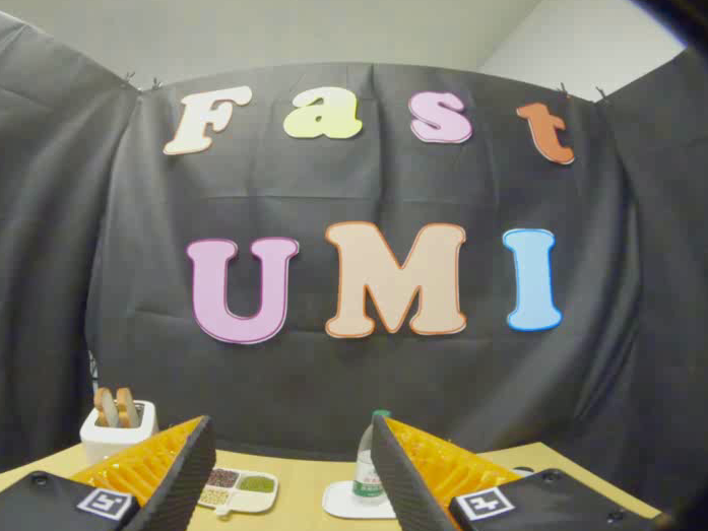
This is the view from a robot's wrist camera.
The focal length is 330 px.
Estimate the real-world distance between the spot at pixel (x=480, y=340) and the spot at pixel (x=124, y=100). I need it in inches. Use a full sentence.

Between the spot at pixel (x=480, y=340) and the spot at pixel (x=124, y=100), the distance is 62.7 inches.

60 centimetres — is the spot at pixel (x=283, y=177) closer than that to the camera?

No.

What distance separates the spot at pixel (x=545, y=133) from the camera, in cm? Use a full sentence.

The camera is separated from the spot at pixel (x=545, y=133) by 89.6 centimetres.

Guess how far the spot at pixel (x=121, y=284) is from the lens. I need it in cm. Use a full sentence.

Seen from the camera, the spot at pixel (x=121, y=284) lies at a depth of 79.6 centimetres.

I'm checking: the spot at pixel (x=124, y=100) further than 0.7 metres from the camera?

Yes.

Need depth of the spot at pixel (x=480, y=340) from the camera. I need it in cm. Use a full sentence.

The spot at pixel (x=480, y=340) has a depth from the camera of 76.2 centimetres.

